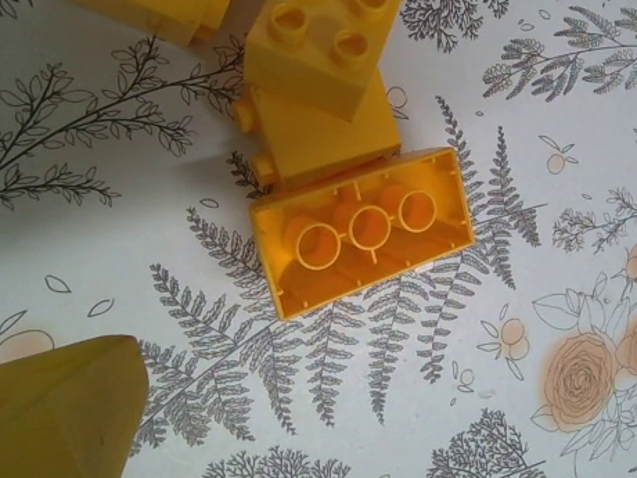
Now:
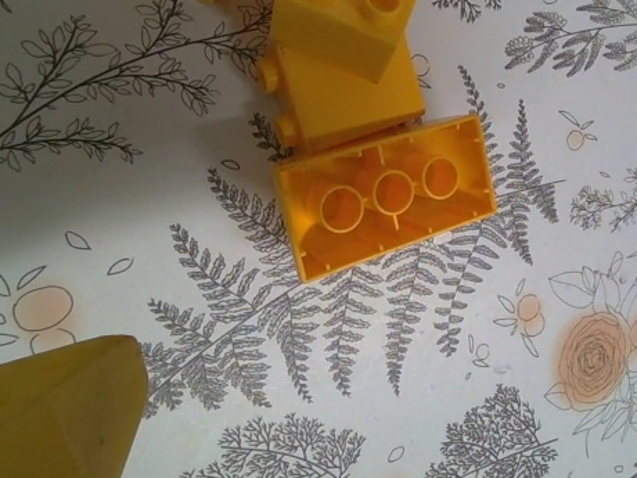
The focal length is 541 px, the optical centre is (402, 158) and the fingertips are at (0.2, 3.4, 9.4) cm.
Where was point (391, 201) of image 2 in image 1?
[368, 236]
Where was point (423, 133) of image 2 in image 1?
[398, 168]
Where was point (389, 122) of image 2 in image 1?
[365, 158]
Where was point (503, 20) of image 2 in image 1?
[480, 48]
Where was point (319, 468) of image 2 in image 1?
out of view
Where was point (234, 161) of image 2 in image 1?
[213, 199]
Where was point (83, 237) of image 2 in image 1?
[63, 281]
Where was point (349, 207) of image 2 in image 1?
[327, 243]
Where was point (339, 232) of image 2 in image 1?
[317, 268]
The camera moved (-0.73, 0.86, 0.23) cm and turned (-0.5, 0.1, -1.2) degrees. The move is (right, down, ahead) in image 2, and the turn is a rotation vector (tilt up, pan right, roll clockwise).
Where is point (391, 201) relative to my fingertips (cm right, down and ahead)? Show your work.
In image 1: (368, 236)
Lens distortion: small
Without the rotation = (368, 236) rotated by (0.5, -0.1, 1.2) degrees = (366, 230)
Parallax in y = 230 − 201 = 29 px
Pixels from centre = 230 − 158 = 72 px
Depth = (focal length × move down − pixels from centre × move ahead) ÷ parallax = (541 × 0.86 − 72 × 0.23) ÷ 29 = (465.26 − 16.56) ÷ 29 = 448.7 ÷ 29 = 15.5 cm
Right of the camera = (x − centre x) × depth ÷ focal length = (391 − 402) × 15.5 ÷ 541 = -0.3 cm
Down from the camera = (y − centre y) × depth ÷ focal length = (201 − 158) × 15.5 ÷ 541 = 1.2 cm
Offset = (right, down, depth) − fingertips = (-0.3, 1.2, 15.5) − (0.2, 3.4, 9.4) = (-0.5, -2.2, 6.1) cm
Between the fingers? no
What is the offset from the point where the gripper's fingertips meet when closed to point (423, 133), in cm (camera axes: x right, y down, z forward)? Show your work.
In image 1: (398, 168)
Lens distortion: small
Without the rotation = (398, 168) rotated by (0.5, -0.1, 1.2) degrees = (397, 163)
Parallax in y = 163 − 133 = 30 px
Pixels from centre = 163 − 158 = 5 px
Depth = (focal length × move down − pixels from centre × move ahead) ÷ parallax = (541 × 0.86 − 5 × 0.23) ÷ 30 = (465.26 − 1.15) ÷ 30 = 464.11 ÷ 30 = 15.5 cm
Right of the camera = (x − centre x) × depth ÷ focal length = (423 − 402) × 15.5 ÷ 541 = 0.6 cm
Down from the camera = (y − centre y) × depth ÷ focal length = (133 − 158) × 15.5 ÷ 541 = -0.7 cm
Offset = (right, down, depth) − fingertips = (0.6, -0.7, 15.5) − (0.2, 3.4, 9.4) = (0.4, -4.1, 6.1) cm
Between the fingers? no
